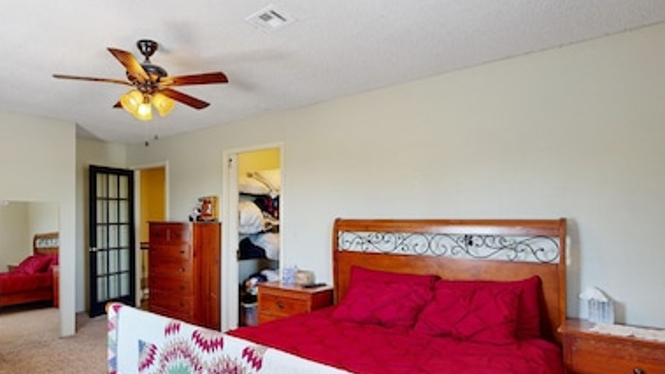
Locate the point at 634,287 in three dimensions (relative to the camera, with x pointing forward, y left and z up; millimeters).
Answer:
(2999, -1759, -628)

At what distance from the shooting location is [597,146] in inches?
124

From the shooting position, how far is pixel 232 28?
2.57 m

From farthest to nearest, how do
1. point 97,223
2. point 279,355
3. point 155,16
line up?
point 97,223, point 155,16, point 279,355

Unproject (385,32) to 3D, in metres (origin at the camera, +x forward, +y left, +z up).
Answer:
(2.82, -0.28, 0.93)

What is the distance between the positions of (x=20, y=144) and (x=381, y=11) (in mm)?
4000

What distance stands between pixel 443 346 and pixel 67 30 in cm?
291

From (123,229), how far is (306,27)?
4.63 m

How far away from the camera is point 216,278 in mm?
4822

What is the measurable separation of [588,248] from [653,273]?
1.07 ft

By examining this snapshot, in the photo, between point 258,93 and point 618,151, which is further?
point 258,93

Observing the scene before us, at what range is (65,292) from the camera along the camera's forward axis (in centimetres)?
439

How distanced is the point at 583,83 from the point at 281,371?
9.15ft

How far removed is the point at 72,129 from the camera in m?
4.59

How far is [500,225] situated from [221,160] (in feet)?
10.0

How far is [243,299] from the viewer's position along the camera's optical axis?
4.83 m

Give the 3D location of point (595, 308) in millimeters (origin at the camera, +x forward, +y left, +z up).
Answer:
(2991, -1558, -767)

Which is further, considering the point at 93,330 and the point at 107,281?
the point at 107,281

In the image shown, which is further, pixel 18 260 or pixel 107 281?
pixel 107 281

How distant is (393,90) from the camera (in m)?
3.90

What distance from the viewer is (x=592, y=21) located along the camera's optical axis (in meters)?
2.93

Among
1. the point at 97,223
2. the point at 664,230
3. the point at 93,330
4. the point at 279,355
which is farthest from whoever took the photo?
the point at 97,223

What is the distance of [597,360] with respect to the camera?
106 inches
